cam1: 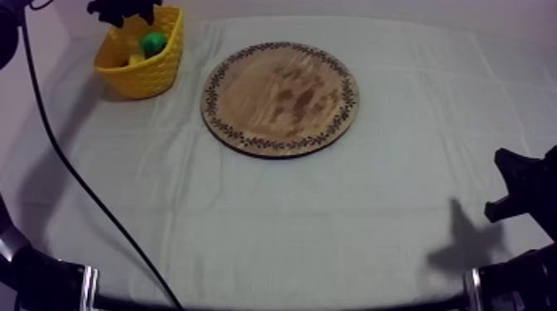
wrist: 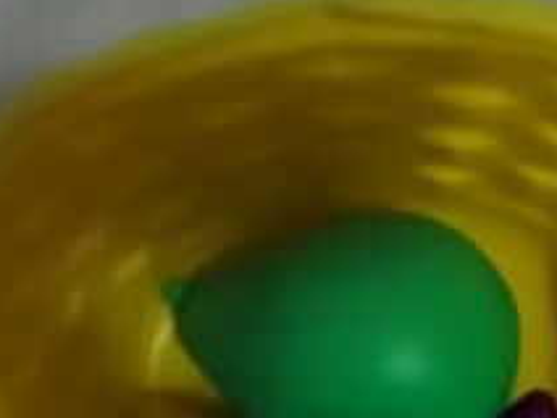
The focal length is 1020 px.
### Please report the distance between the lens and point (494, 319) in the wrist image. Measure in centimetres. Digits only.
21.9

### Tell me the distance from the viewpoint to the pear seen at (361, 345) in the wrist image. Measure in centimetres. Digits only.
20.8

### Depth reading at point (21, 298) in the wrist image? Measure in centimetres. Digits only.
21.3

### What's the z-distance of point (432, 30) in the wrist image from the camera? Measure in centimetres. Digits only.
17.4

